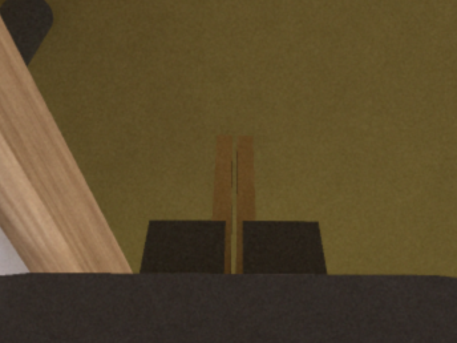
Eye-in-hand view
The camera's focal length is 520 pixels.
- How far in the gripper's pointing direction does the surface at 4,29 lie beyond the fingertips?
- about 3.3 centimeters
- How far laterally do the gripper fingers have to travel to be aligned with the surface at 4,29?
- 6.0 centimeters left
